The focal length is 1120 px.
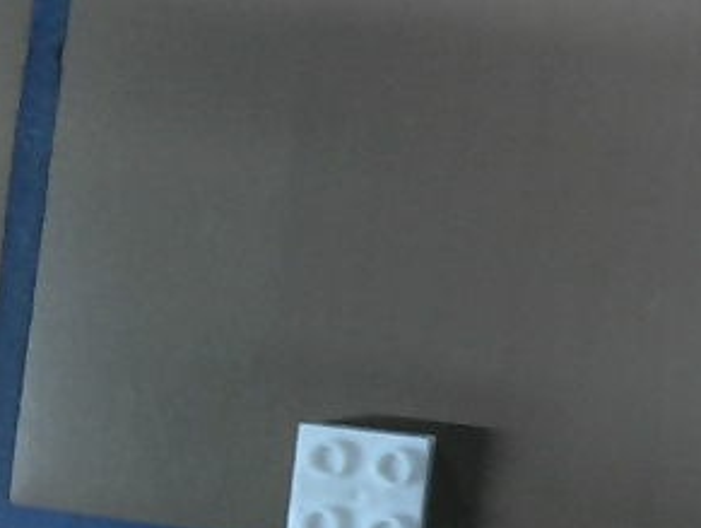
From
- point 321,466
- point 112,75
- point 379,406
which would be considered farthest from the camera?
point 112,75

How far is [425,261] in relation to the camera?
11.37 inches

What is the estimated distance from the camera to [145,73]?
1.007ft

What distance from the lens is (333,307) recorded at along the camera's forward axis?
0.958 ft

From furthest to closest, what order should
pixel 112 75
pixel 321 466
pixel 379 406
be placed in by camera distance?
pixel 112 75 → pixel 379 406 → pixel 321 466

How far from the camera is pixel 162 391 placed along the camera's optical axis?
29.8 cm

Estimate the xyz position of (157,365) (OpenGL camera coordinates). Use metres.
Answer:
(-0.050, -0.027, -0.299)

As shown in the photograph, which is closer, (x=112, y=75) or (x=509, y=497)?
(x=509, y=497)

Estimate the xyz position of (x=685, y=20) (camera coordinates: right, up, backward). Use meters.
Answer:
(0.085, 0.062, -0.283)

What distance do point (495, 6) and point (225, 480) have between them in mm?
140

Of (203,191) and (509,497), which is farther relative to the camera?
(203,191)

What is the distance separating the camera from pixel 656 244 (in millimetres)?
278

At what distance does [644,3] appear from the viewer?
28.5 cm

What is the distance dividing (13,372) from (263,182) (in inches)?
3.25

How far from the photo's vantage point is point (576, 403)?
0.278m

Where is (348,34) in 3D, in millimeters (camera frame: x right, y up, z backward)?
(0, 58, -298)

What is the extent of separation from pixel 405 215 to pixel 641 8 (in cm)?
8.0

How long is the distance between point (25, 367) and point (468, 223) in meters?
0.122

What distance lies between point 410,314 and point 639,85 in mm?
82

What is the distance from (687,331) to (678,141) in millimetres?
48

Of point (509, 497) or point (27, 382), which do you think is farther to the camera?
point (27, 382)

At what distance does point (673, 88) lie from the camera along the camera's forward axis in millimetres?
281

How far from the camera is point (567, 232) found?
28.3 cm
